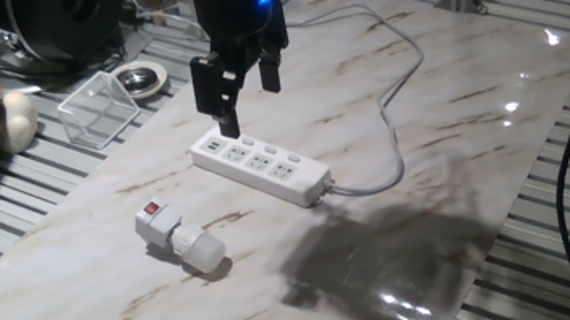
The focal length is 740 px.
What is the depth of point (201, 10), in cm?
72.1
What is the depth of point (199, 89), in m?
0.75
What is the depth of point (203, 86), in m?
0.74
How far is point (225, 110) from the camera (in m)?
0.78
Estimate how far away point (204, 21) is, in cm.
72.9
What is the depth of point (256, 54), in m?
0.79
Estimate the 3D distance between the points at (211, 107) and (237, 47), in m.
0.07
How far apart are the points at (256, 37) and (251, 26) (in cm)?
4.6
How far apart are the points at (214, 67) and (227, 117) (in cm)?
7.1
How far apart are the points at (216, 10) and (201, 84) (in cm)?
7.4
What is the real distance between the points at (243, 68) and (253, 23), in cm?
5.4
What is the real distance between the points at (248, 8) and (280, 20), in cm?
10.4
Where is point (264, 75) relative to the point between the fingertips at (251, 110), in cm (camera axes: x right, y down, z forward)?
1.3, -4.3, 1.2
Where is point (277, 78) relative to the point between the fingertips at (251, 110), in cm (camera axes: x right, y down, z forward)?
2.9, -3.9, 0.8
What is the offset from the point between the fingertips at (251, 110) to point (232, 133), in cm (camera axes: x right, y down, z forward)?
-1.6, 3.2, -3.7
